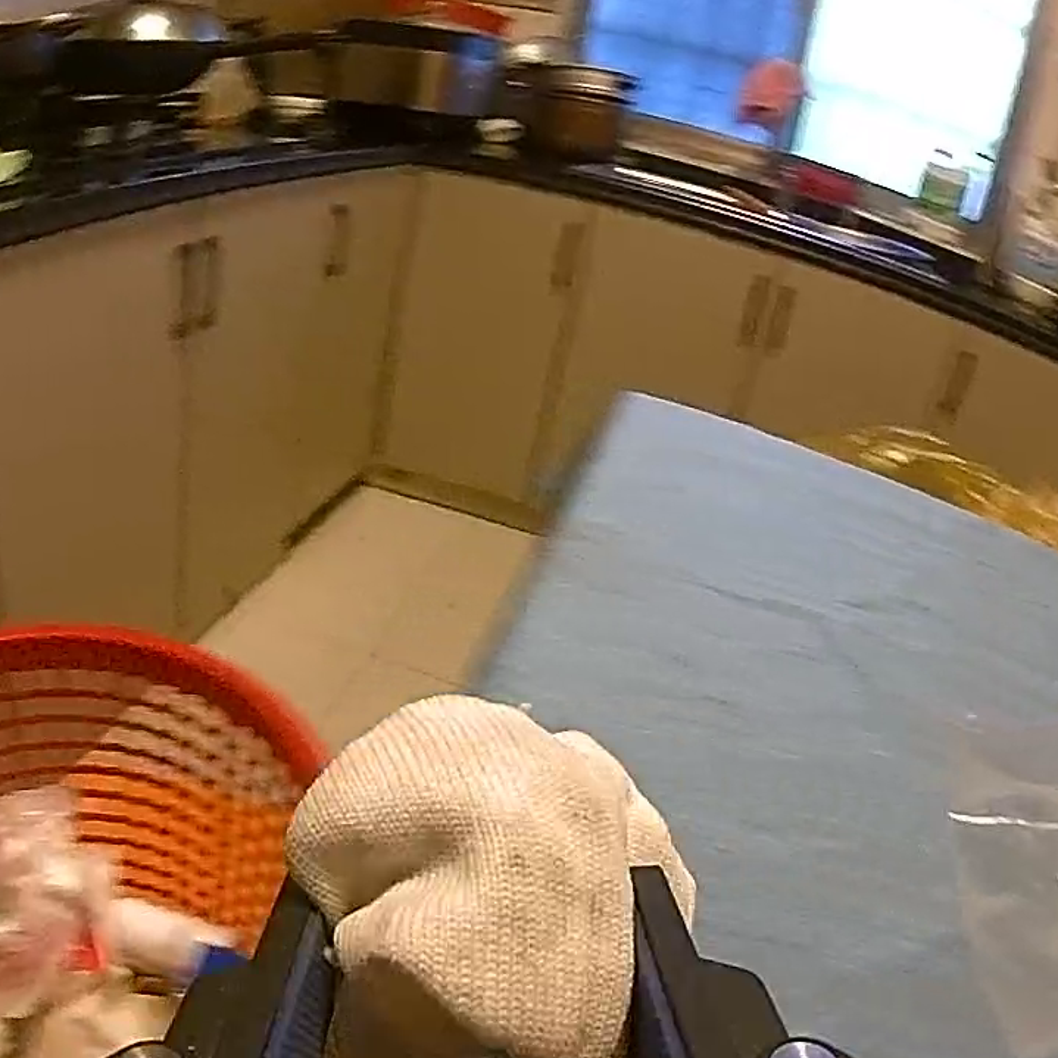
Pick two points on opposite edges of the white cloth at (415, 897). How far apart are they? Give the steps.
Physical span: about 4.1 cm
Edge pixels: (296, 879), (632, 931)
Span in pixels = sqrt((632 - 296)^2 + (931 - 879)^2) = 340 px
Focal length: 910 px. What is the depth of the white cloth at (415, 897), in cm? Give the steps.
Distance = focal length * physical span / span in pixels = 910 * 4.1 / 340 = 11.0 cm
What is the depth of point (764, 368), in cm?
160.7
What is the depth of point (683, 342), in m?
1.633
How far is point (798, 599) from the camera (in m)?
0.463
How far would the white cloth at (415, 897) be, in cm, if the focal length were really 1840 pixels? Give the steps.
Distance = focal length * physical span / span in pixels = 1840 * 4.1 / 340 = 22.2 cm
